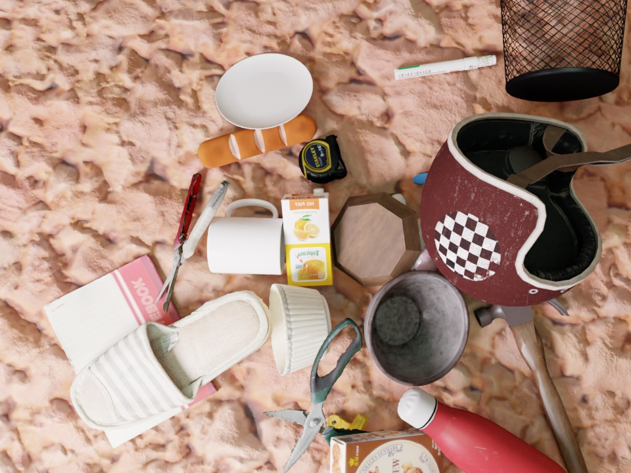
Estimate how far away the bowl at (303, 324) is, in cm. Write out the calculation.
Opposite edges: (278, 283), (285, 374)
Physical span across the line of sight ≈ 11.7 cm
Span in the image = √((285 - 278)² + (374 - 283)²) = 91 px
Focal length ≈ 600 px
Depth = focal length · physical span / span in the image = 600 · 11.7 / 91 = 77.1 cm
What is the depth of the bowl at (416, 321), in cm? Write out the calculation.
Opposite edges: (416, 270), (416, 386)
Physical span across the line of sight ≈ 14.9 cm
Span in the image = 386 - 270 = 116 px
Depth = focal length · physical span / span in the image = 600 · 14.9 / 116 = 77.1 cm
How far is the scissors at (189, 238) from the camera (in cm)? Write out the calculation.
Opposite edges: (212, 195), (166, 312)
Physical span across the line of sight ≈ 16.1 cm
Span in the image = √((212 - 166)² + (312 - 195)²) = 126 px
Depth = focal length · physical span / span in the image = 600 · 16.1 / 126 = 76.7 cm
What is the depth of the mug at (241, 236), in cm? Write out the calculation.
Opposite edges: (206, 236), (283, 236)
Physical span across the line of sight ≈ 10.1 cm
Span in the image = 283 - 206 = 77 px
Depth = focal length · physical span / span in the image = 600 · 10.1 / 77 = 78.7 cm
